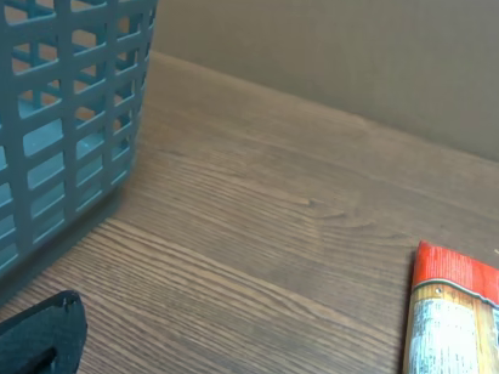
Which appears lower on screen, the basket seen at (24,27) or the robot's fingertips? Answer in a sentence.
In the picture, the robot's fingertips appear lower than the basket seen at (24,27).

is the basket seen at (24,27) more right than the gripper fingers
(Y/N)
N.

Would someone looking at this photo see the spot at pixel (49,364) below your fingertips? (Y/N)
Y.

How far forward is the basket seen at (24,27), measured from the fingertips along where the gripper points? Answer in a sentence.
The basket seen at (24,27) lies ahead of the gripper tips, along the gripper axis, by 0.112 meters.

